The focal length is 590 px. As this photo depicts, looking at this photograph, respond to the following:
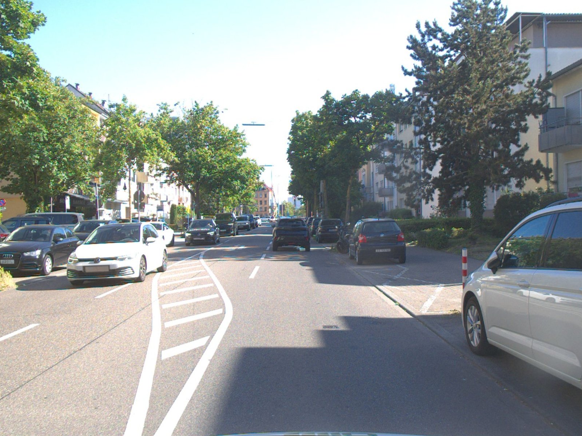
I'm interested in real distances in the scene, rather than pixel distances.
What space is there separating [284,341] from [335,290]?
524 cm

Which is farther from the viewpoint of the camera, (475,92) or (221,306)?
(475,92)

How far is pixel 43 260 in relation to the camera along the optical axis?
17.0m

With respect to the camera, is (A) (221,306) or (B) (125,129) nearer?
(A) (221,306)

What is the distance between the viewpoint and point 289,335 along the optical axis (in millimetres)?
7717

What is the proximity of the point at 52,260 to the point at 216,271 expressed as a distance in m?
5.18

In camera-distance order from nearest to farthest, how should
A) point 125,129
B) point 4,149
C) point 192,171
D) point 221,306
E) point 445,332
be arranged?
point 445,332 → point 221,306 → point 125,129 → point 4,149 → point 192,171

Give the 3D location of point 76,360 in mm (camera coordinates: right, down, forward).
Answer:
(-2298, 1462, 6336)

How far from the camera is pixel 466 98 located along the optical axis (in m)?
23.4

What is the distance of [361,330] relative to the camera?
8113mm

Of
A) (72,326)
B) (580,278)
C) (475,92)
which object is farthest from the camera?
(475,92)

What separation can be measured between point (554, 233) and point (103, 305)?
8.01 meters

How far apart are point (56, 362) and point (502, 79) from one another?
74.1 ft

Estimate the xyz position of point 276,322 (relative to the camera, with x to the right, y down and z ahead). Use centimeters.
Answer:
(-21, 147, 871)

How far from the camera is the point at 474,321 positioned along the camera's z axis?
6834mm

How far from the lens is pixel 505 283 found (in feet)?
19.1

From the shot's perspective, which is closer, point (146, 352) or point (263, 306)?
point (146, 352)

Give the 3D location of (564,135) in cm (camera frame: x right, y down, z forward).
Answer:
(1229, -352, 2616)

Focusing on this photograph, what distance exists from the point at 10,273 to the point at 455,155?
18.9m

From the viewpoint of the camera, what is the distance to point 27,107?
13.8 m

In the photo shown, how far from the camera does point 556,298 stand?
4.74m

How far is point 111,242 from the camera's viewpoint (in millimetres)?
15214

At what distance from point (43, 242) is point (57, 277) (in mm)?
1160
